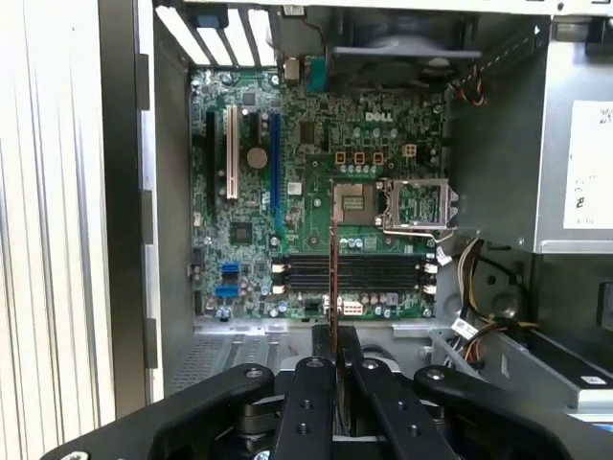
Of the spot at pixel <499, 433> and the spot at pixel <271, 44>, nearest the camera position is the spot at pixel <499, 433>.
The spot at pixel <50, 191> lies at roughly 37.7cm from the camera.
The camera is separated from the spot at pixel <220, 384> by 10.2cm.
